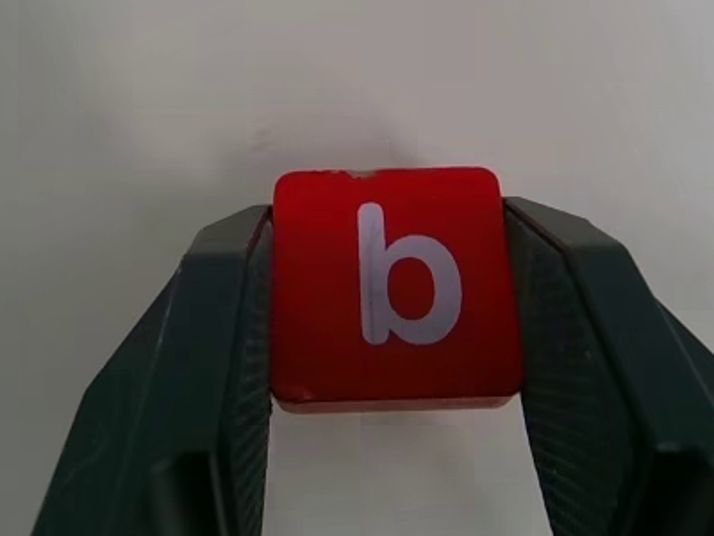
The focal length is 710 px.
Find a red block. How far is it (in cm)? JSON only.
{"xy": [393, 293], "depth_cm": 9.0}
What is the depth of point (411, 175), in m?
0.10
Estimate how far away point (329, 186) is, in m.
0.10
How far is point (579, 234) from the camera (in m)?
0.08
